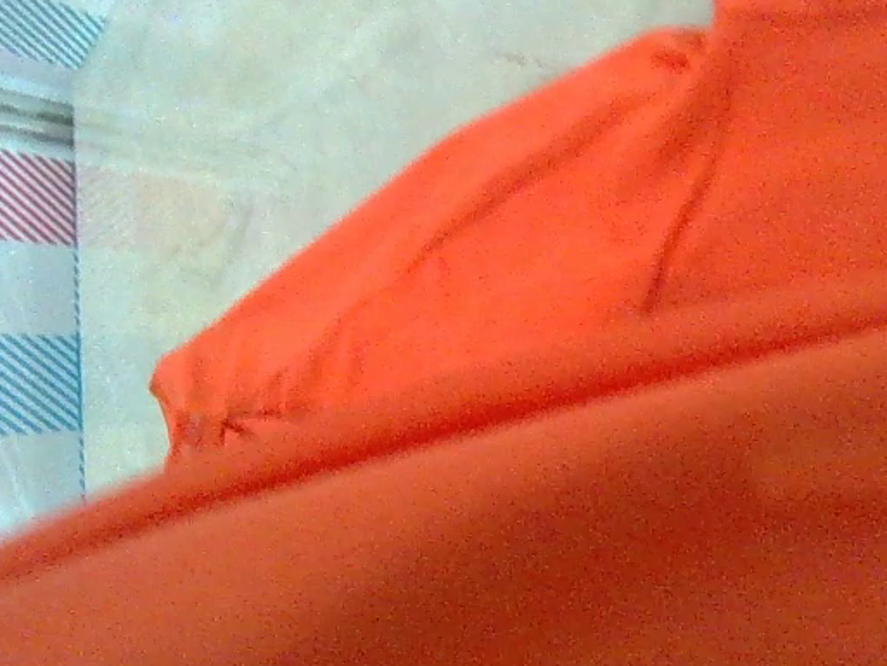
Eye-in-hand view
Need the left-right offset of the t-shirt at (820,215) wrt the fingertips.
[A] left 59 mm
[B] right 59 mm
[B]
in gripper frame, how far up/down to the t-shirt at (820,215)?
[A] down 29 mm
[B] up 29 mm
[B]
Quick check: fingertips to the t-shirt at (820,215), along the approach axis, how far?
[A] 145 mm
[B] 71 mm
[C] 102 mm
[B]
